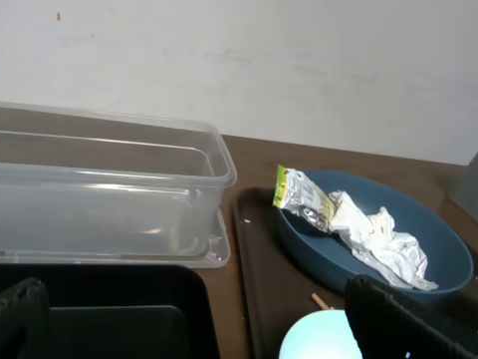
Relative to my fingertips, how far to the side is the brown serving tray @ (x=279, y=287) in millimetres? Reply in plain English.
=> Lining my fingers up with the brown serving tray @ (x=279, y=287) takes a sideways move of 83 millimetres right.
Tell me how far into the scene the black tray @ (x=130, y=312) sits, measured from the camera. Use millimetres. Reply in plain English.
=> From where the picture was taken, the black tray @ (x=130, y=312) is about 268 millimetres away.
I'd like the distance from the camera to the brown serving tray @ (x=279, y=287). Use millimetres. Reply in plain English.
=> In this image, the depth of the brown serving tray @ (x=279, y=287) is roughly 315 millimetres.
Which way should you move, and how far in each direction, so you point directly at the black tray @ (x=130, y=312) in millimetres? Reply in plain English.
=> The sideways and vertical offset from the gripper's axis to the black tray @ (x=130, y=312) is 52 millimetres left and 145 millimetres down.
